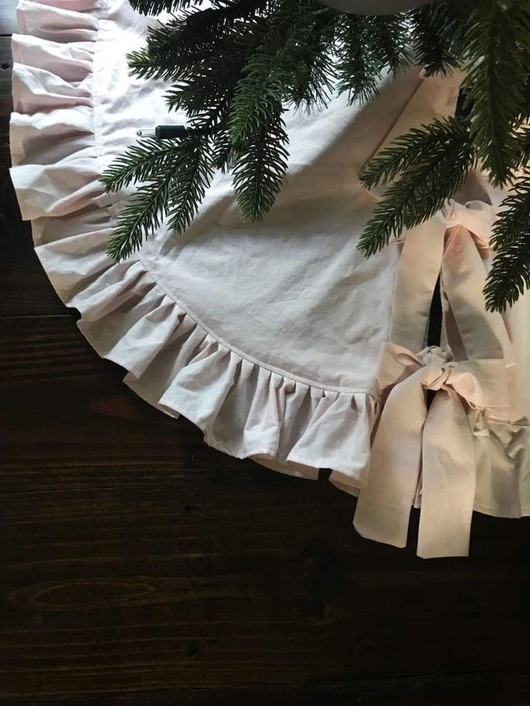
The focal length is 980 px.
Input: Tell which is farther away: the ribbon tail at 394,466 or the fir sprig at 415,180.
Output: The ribbon tail
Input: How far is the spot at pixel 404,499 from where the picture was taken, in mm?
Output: ~1277 mm
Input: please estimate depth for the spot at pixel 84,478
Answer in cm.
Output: ~129.9 cm
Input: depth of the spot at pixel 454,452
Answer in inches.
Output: ~49.7 in
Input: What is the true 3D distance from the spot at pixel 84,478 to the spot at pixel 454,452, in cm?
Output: ~48.4 cm
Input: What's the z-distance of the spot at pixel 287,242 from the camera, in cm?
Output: ~133.4 cm
